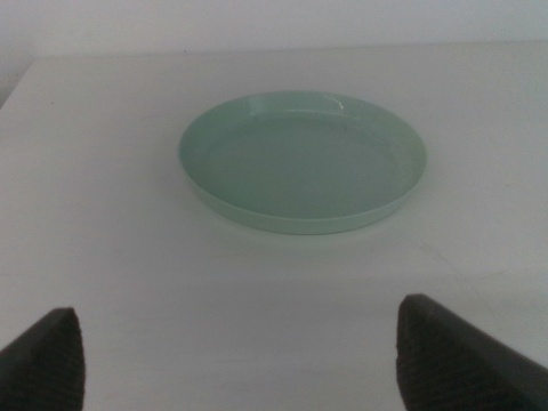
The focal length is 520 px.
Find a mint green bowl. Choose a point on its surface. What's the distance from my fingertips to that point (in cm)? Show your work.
Where the fingertips would meet: pixel (245, 340), depth: about 11.9 cm
Mint green bowl: pixel (303, 160), depth: about 41.3 cm
Ahead = object depth - fingertip depth = 41.3 - 11.9 = 29.4 cm
Right of the fingertips: about 5.6 cm
Down from the fingertips: about -6.7 cm
Distance = sqrt(ahead^2 + right^2 + down^2) = sqrt(29.4^2 + 5.6^2 + (-6.7)^2) = 30.7 cm
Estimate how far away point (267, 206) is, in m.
0.366
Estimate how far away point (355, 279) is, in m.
0.311
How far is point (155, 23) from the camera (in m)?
0.582
